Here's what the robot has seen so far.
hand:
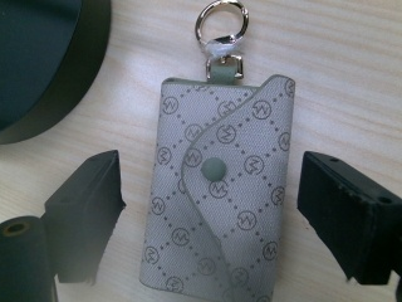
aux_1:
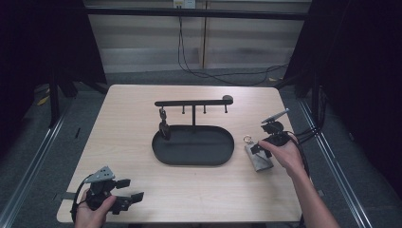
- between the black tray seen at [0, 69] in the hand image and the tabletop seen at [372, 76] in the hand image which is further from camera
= black tray
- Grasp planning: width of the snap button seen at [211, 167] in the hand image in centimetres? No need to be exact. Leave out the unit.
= 1
